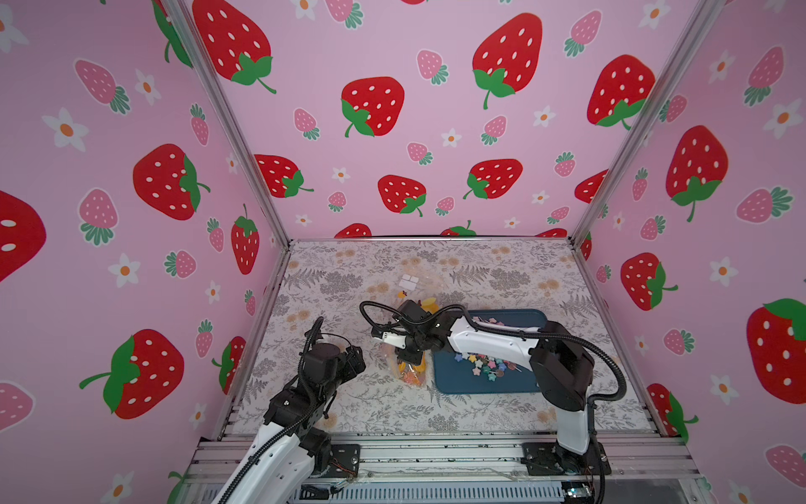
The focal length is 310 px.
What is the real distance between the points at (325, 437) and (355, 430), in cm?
14.9
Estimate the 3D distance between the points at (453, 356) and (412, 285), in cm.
27.7
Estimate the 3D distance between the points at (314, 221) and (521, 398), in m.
0.959
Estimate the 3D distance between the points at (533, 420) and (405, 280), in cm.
56.5
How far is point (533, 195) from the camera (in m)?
1.130
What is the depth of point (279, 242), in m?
1.242
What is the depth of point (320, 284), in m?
1.113
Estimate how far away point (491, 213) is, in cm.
119.5
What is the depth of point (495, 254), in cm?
120.4
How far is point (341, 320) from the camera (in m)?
1.015
